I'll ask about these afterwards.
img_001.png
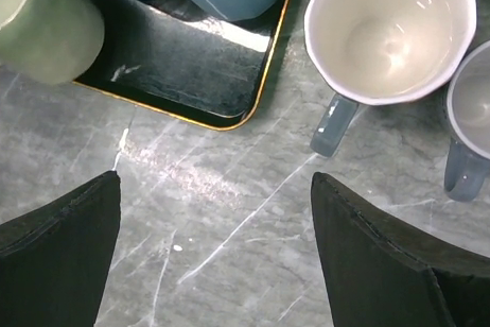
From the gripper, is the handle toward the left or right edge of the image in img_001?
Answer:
right
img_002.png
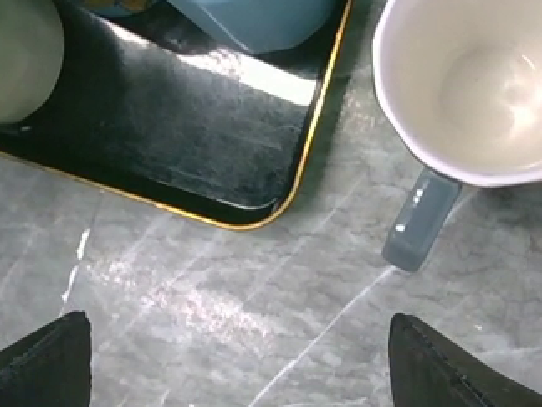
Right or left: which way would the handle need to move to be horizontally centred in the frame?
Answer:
left
